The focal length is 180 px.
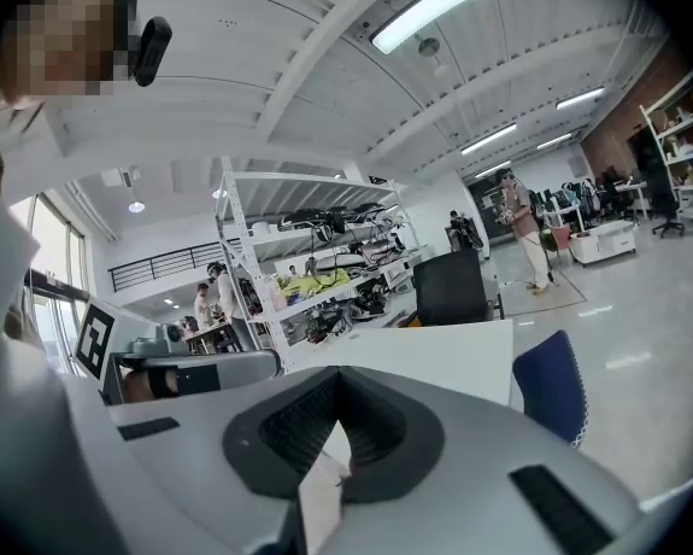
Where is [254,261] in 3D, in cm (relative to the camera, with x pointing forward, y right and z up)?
(88.0, -47.6, 8.5)

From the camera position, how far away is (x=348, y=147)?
257.7 cm

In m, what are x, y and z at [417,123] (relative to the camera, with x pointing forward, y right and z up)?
(2.142, 1.079, 2.275)

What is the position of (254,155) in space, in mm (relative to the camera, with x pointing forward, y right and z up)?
(1689, -1022, 1391)

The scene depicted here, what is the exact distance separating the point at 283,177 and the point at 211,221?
6.295 metres

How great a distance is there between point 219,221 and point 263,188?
1.682 feet

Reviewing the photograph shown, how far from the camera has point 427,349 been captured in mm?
593

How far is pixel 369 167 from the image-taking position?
3233mm

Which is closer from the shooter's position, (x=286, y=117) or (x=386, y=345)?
(x=386, y=345)

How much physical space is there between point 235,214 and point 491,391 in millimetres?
1230

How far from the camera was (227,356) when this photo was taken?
118 millimetres

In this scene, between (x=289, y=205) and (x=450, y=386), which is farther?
(x=289, y=205)

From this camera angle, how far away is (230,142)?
1.376m

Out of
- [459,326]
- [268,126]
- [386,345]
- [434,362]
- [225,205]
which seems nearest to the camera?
[434,362]

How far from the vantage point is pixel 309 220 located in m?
1.266

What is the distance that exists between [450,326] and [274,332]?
81.5cm

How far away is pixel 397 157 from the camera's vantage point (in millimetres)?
3330

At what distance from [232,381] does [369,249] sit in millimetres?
2001

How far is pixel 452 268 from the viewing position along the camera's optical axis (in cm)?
113.5

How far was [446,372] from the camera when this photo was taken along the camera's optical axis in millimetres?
441

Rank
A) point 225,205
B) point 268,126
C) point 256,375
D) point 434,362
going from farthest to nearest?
point 268,126 > point 225,205 > point 434,362 > point 256,375

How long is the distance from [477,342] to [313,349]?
3.159 feet
